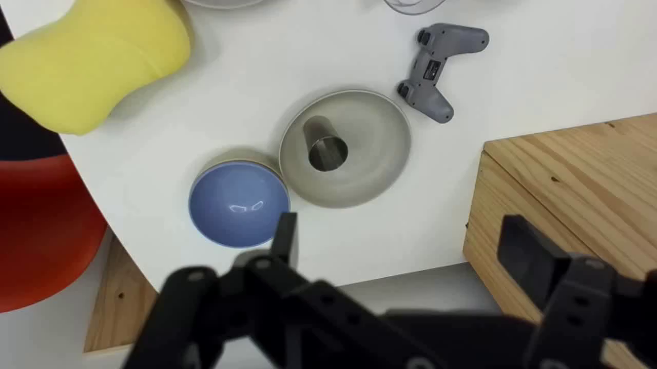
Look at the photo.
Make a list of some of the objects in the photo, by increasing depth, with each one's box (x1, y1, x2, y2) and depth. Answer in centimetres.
- yellow sponge: [0, 0, 191, 135], 43.6 cm
- gray game controller: [397, 23, 489, 123], 54.4 cm
- metal cup: [303, 116, 349, 172], 54.5 cm
- blue bowl: [189, 160, 290, 248], 62.4 cm
- gray plate: [279, 90, 412, 208], 64.2 cm
- red chair: [0, 155, 107, 312], 79.0 cm

